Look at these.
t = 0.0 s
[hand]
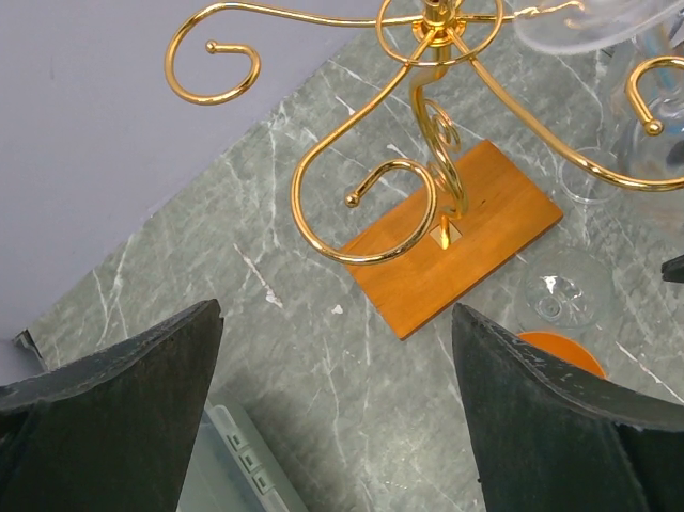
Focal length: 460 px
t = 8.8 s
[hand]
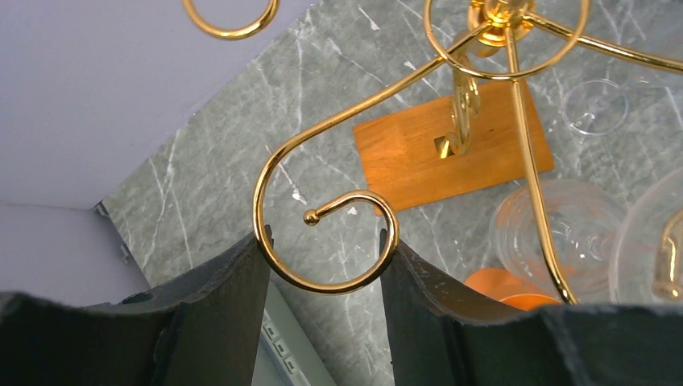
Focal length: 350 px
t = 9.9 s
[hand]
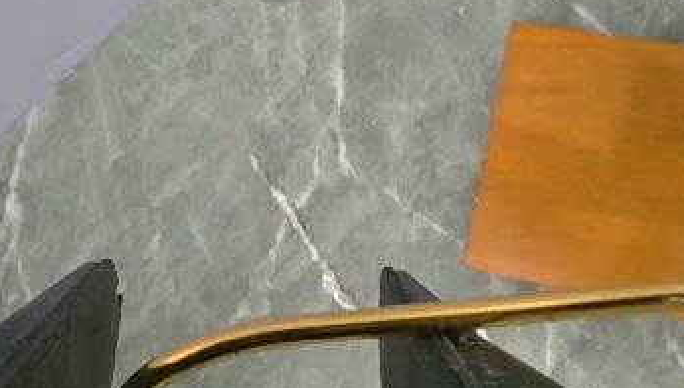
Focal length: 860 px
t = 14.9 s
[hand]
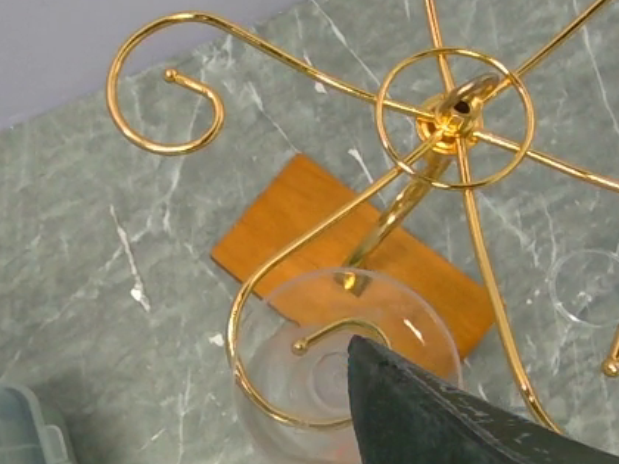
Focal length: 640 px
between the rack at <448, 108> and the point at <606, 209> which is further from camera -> the point at <606, 209>
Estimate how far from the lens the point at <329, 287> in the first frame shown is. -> about 20.6 in
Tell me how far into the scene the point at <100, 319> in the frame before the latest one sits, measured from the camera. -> about 5.1 in
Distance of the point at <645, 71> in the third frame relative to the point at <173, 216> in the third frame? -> about 10.3 in
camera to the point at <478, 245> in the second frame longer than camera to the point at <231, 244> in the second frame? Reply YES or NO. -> NO
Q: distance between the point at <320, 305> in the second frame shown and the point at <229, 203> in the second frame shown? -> about 7.7 in
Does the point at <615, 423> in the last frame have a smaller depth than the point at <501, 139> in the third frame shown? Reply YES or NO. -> NO
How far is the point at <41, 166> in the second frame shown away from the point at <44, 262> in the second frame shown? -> about 5.0 in
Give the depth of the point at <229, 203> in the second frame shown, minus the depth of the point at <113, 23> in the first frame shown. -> 3.0 in
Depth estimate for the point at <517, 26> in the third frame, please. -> about 16.4 in
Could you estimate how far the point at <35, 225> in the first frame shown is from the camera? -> about 20.7 in
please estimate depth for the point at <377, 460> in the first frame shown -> about 17.9 in
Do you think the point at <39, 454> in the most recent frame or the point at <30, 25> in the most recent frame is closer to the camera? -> the point at <39, 454> in the most recent frame
